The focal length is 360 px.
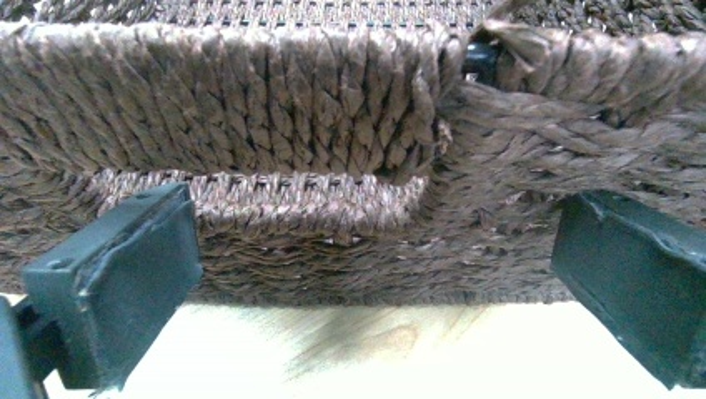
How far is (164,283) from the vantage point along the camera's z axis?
74 mm

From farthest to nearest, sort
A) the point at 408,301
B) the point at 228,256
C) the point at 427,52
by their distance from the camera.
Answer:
the point at 408,301, the point at 228,256, the point at 427,52

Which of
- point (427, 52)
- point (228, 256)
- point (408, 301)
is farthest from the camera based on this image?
point (408, 301)

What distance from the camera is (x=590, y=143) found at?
0.07 m

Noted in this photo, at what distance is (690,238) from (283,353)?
5.14 inches

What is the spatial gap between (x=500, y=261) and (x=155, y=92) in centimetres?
11.2

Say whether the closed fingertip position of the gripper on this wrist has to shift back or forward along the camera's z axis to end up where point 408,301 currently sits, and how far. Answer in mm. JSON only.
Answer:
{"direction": "forward", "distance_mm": 37}

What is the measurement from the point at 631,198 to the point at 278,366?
0.420 ft

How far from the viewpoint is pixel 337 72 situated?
0.219 feet

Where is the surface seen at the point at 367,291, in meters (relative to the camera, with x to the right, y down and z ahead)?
(0.005, 0.036, 0.142)

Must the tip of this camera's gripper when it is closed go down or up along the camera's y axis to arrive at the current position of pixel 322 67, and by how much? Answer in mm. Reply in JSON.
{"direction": "up", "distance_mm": 26}

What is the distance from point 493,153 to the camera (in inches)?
3.12

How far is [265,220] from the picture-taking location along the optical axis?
11.0cm

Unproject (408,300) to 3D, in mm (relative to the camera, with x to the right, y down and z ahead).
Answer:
(23, 41, 148)

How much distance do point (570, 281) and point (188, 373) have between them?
13.7cm

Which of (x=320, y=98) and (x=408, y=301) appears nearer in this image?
(x=320, y=98)

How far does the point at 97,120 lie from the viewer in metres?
0.07

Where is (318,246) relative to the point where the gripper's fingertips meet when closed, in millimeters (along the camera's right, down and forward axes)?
(-21, 13, 7)

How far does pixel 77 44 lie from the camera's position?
0.203 feet

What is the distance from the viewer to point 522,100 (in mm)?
68

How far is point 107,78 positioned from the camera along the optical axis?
66mm

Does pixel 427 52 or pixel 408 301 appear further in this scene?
pixel 408 301

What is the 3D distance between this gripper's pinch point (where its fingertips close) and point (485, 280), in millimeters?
53

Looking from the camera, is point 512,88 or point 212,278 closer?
point 512,88

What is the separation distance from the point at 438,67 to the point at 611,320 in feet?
0.19

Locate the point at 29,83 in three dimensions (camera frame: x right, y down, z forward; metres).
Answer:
(-0.060, -0.022, 0.067)
